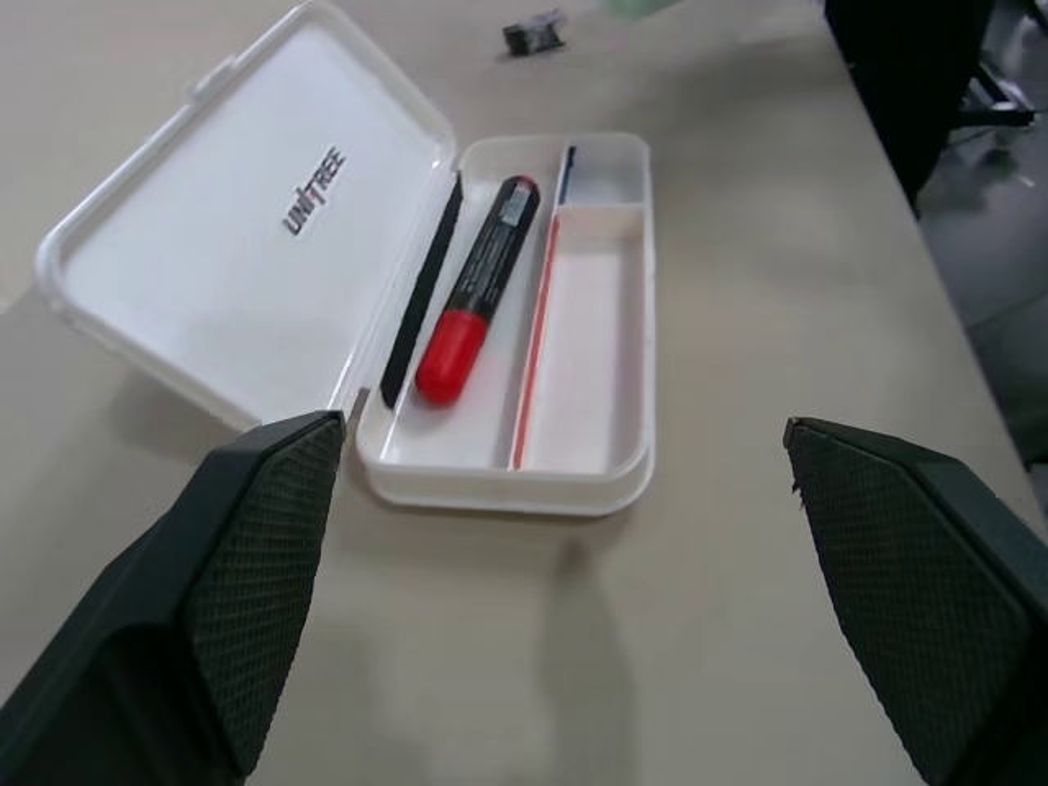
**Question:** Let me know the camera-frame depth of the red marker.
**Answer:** 22 centimetres

